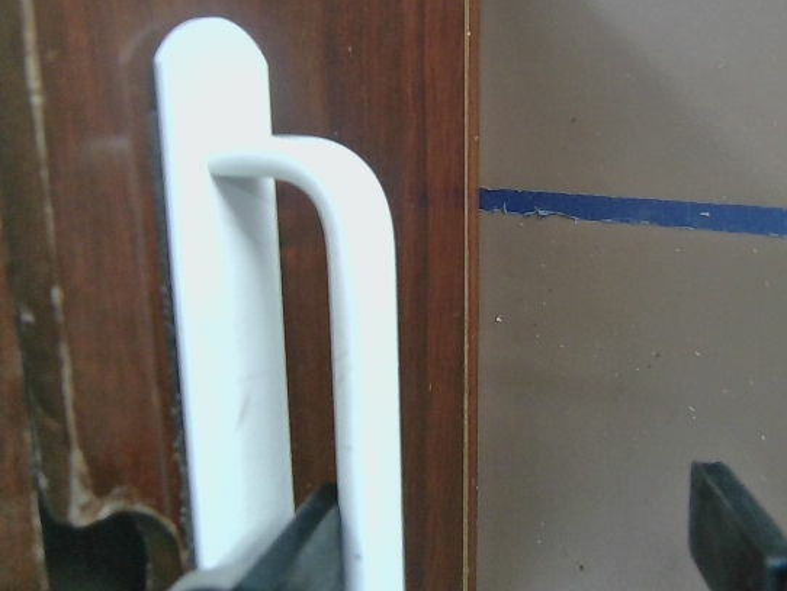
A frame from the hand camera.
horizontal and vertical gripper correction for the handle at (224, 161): Left by 58 mm, up by 77 mm
